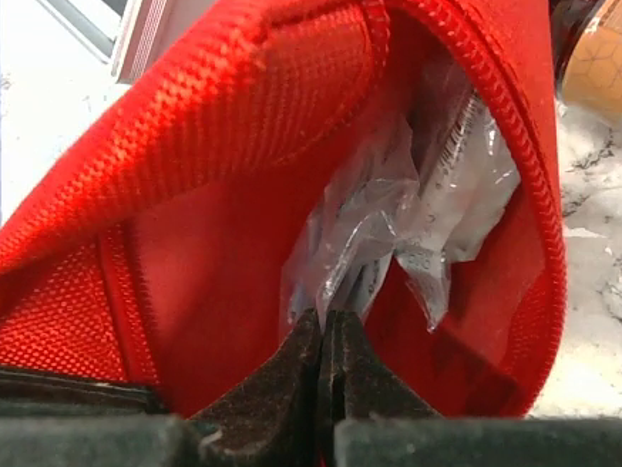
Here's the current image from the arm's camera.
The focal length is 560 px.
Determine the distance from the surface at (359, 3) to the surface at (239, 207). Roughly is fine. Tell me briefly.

5 cm

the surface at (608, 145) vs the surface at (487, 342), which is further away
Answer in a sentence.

The farther one is the surface at (608, 145).

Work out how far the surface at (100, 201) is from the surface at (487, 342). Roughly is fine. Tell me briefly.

Around 9 cm.

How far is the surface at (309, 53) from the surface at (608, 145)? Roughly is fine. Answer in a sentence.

They're about 16 cm apart.

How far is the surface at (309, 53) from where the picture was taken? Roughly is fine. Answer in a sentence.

Its depth is about 7 cm.

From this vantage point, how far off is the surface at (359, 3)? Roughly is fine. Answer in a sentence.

It's 8 cm away.

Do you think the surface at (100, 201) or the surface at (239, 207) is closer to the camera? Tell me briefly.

Looks like the surface at (100, 201).

